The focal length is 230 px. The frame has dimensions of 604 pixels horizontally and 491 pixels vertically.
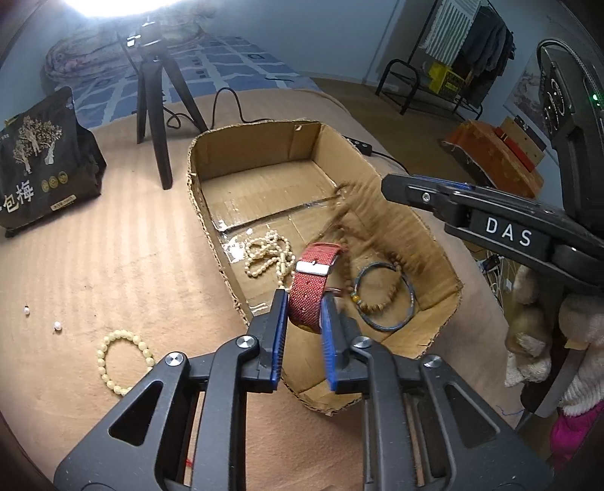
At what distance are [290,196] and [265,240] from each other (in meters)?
0.07

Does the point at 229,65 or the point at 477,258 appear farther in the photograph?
the point at 477,258

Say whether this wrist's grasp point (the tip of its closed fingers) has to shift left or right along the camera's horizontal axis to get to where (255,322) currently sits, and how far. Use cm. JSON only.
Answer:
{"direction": "left", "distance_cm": 2.1}

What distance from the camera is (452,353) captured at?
0.20 m

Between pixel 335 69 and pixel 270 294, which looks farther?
pixel 335 69

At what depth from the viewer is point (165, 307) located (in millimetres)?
169

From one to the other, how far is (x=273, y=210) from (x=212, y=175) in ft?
0.28

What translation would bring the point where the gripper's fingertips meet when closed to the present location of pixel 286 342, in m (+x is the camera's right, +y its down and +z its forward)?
(-0.013, 0.048, 0.042)

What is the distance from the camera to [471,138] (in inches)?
42.78

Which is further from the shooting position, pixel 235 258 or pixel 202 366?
pixel 235 258

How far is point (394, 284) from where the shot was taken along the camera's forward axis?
21.9cm

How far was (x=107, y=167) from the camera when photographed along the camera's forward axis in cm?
23.5

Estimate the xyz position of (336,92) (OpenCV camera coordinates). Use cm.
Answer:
(23.5, -101.7, 138.5)

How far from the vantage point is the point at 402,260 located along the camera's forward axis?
0.23 metres

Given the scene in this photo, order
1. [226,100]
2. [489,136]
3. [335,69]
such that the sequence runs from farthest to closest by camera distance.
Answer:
1. [335,69]
2. [489,136]
3. [226,100]

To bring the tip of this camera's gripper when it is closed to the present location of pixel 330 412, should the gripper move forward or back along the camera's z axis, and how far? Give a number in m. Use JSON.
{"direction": "back", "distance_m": 0.032}

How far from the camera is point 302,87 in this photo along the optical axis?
50.8cm

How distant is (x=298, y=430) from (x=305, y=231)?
0.19 metres

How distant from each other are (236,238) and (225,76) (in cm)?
53.3

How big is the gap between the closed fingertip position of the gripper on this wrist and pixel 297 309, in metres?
0.01

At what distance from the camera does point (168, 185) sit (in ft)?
0.79

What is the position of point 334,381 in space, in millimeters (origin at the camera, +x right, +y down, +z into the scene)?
(10, 47, 65)

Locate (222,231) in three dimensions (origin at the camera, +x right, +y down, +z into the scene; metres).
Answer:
(-0.077, -0.006, 0.215)

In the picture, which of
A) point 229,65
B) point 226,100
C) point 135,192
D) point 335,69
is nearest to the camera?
point 135,192

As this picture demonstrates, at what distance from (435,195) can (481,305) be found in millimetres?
256

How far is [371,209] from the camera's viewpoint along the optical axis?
24.8 cm

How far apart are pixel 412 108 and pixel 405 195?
1.99 metres
